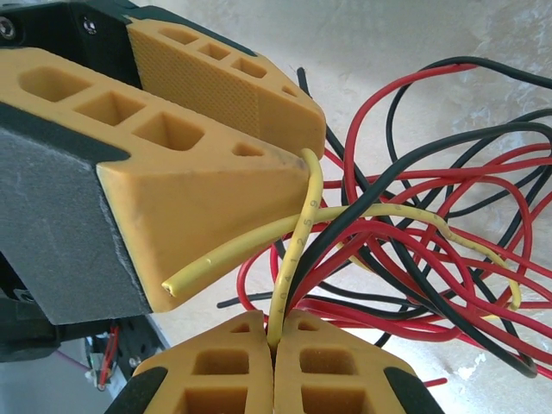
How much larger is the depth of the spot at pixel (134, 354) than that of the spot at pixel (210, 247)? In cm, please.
Looks like 31.9 centimetres.
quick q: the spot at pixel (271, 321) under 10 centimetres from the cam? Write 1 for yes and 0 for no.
1
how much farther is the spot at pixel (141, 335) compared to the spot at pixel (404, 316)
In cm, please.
23.6 centimetres, approximately.
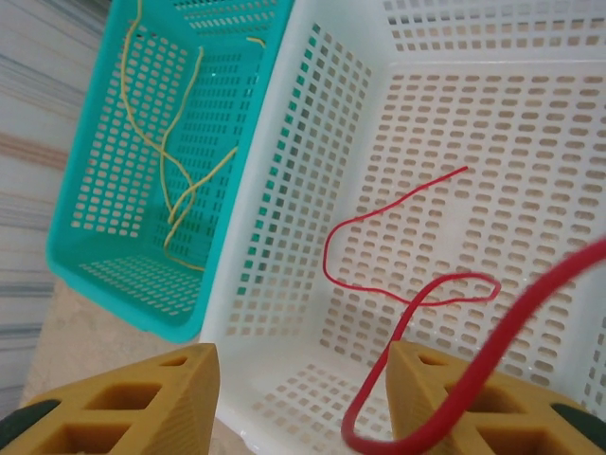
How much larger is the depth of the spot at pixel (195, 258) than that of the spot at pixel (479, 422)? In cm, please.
Looks like 37.4 centimetres.
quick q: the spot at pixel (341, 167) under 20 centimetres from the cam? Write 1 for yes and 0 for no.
0
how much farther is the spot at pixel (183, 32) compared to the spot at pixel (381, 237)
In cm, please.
14.7 centimetres, approximately.
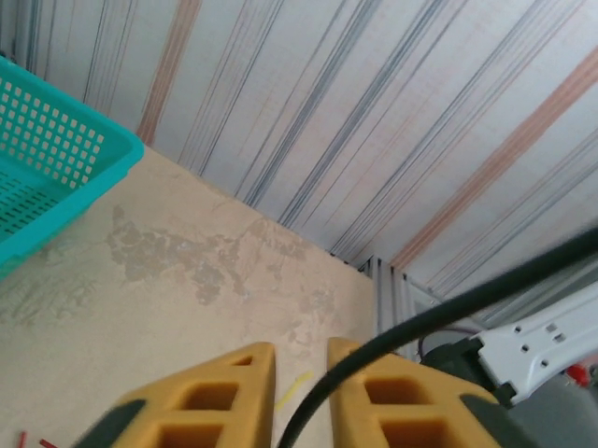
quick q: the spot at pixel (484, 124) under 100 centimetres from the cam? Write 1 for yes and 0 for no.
1
